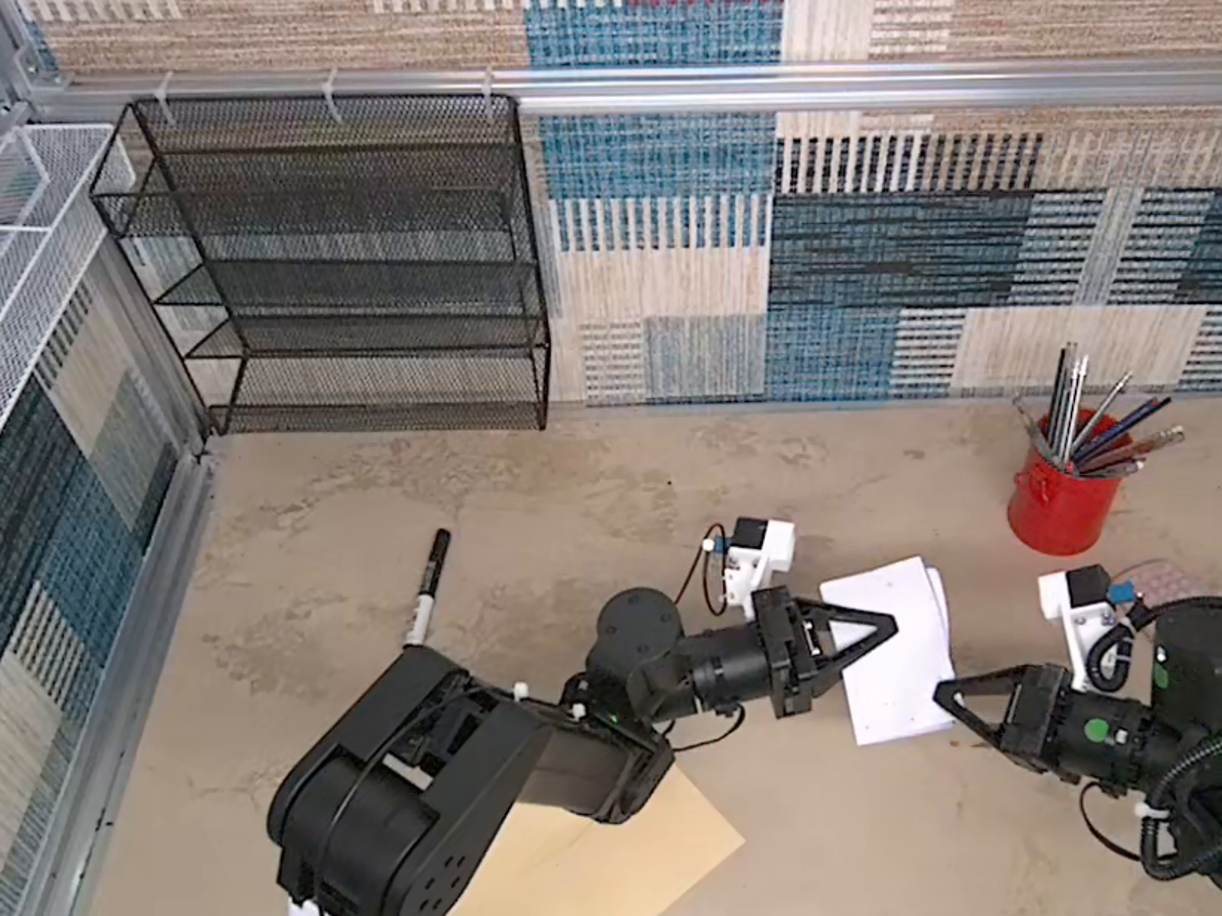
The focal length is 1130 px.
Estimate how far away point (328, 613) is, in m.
1.072
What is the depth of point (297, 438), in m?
1.215
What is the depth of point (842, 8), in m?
0.922
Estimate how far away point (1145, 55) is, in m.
0.960
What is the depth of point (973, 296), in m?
1.167
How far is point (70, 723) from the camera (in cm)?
103.2
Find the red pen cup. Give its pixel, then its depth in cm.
(1056, 506), 106.6 cm
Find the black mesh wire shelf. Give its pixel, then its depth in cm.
(308, 251), 110.9 cm
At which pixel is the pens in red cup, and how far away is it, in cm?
(1090, 435), 106.8 cm
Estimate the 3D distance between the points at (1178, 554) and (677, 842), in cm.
56.6
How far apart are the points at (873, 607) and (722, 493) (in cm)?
34.7
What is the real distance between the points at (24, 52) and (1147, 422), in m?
1.009
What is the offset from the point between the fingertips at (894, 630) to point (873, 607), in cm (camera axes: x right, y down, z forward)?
-1.5, -1.6, 0.5
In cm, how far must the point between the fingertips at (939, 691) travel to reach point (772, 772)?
18.8
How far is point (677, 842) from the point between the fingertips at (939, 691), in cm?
25.6
